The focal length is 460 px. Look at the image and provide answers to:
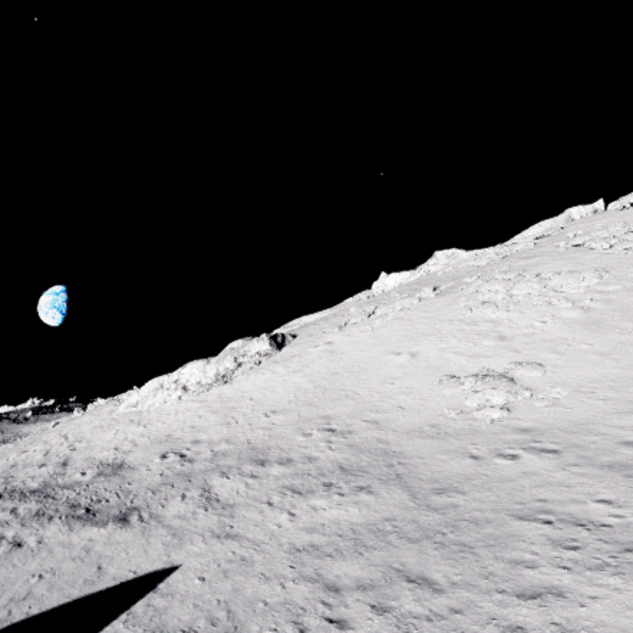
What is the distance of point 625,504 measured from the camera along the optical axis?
11706 mm

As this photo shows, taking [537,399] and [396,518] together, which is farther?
[537,399]

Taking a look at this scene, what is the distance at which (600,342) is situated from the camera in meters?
22.6

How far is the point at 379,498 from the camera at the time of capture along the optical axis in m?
14.7

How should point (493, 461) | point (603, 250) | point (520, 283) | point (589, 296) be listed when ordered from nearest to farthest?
1. point (493, 461)
2. point (589, 296)
3. point (520, 283)
4. point (603, 250)

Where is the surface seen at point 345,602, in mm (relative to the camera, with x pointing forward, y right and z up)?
(10296, 554, -6212)

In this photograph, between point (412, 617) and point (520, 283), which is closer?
point (412, 617)

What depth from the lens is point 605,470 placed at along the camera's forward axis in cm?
1355

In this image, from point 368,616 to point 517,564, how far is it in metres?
3.36

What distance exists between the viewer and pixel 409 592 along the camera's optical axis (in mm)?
10194

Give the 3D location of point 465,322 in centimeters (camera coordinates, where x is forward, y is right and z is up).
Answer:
(2947, 897, -36)

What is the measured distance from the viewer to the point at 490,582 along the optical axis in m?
10.0

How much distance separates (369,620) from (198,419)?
2081 cm

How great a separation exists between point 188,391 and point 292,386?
1011cm

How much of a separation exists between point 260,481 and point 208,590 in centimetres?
639

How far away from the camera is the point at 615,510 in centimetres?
1157

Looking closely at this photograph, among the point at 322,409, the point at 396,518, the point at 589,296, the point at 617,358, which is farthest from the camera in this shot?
the point at 589,296

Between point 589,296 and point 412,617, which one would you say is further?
point 589,296

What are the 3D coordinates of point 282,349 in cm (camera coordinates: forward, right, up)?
(3865, -310, -281)

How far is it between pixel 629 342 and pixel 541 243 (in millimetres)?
21577

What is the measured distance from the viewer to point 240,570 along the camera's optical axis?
12207 millimetres

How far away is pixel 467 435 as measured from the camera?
1776 cm

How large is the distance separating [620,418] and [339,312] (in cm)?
3081
